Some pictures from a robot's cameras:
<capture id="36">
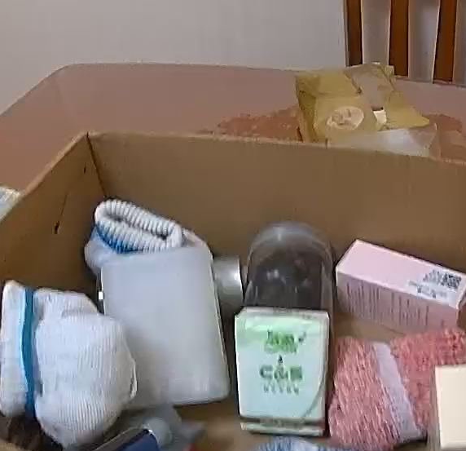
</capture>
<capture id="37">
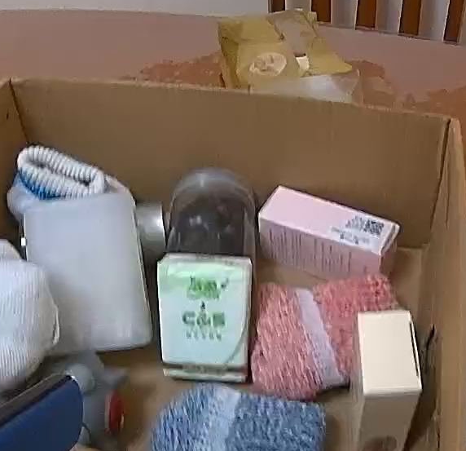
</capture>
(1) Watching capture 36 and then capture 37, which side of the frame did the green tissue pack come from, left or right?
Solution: right
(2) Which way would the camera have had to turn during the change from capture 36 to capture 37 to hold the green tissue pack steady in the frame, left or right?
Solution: left
